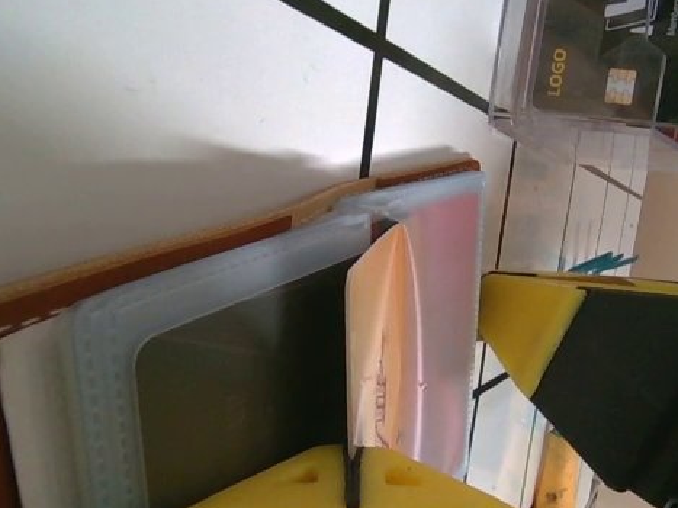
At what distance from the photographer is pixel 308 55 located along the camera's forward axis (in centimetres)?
10.6

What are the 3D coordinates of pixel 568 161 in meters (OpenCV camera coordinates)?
(0.107, -0.043, 0.267)

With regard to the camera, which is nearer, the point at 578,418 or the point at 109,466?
the point at 109,466

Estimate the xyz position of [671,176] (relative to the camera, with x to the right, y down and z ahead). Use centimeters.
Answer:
(33.0, -7.7, 56.5)

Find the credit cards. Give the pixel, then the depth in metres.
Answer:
(609,34), 0.186 metres

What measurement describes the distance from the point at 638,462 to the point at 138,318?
14.7cm

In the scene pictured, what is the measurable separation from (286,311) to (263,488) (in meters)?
0.03

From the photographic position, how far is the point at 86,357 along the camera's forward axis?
0.06 meters

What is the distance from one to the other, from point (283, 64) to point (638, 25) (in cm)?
14.1

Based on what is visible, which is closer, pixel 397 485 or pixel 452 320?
pixel 397 485

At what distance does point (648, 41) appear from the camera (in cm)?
18.4

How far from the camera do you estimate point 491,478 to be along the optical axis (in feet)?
0.82

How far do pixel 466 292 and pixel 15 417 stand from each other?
0.383ft

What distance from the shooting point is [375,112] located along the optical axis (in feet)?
0.42

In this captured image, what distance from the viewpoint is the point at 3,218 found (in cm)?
6.6

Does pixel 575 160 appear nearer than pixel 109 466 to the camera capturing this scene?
No

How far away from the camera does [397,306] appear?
120mm

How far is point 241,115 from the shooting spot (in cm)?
9.4
